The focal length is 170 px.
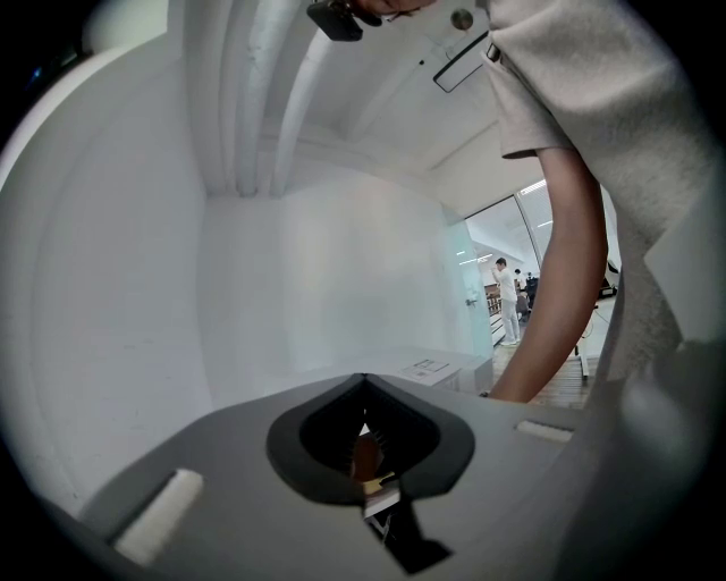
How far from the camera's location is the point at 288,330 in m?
0.910

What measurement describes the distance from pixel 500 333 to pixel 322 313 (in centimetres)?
346.0

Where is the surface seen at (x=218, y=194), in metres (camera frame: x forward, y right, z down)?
(0.794, -0.918, -0.604)

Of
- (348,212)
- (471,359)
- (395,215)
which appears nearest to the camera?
(471,359)

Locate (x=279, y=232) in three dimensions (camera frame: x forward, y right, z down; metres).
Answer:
(0.969, -0.529, -0.365)

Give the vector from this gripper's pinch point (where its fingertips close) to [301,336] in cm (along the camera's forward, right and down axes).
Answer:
(82.7, -37.5, 21.2)

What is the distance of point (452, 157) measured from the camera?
80.50 inches

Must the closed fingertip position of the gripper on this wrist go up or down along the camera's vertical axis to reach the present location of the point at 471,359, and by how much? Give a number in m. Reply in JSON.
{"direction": "down", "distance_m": 0.092}

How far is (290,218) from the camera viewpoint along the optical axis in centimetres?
101.6

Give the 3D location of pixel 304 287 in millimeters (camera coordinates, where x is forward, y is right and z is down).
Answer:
(997, -362, -18)

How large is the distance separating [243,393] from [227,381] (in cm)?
10.4

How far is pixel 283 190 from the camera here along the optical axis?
0.952 m

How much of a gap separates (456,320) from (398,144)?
2.325 meters

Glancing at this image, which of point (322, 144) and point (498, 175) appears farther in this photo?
point (498, 175)

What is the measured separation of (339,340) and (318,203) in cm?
96.5

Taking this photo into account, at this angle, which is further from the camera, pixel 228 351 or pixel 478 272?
pixel 478 272

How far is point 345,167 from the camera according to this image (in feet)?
4.362

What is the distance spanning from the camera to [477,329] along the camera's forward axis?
1.924 metres

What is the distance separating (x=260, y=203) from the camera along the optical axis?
3.044 feet

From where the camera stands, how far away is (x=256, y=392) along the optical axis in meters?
0.757

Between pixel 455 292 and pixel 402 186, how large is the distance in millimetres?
1298

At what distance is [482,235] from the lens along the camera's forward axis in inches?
105.59

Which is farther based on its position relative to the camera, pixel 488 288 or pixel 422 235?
pixel 488 288

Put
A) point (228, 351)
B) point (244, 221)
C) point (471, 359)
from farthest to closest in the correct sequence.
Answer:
point (244, 221) > point (228, 351) > point (471, 359)

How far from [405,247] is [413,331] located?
2.405 feet

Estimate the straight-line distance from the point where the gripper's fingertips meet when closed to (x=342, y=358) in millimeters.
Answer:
1006

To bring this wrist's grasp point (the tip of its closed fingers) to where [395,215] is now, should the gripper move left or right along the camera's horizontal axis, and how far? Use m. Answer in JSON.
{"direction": "right", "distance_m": 0.275}
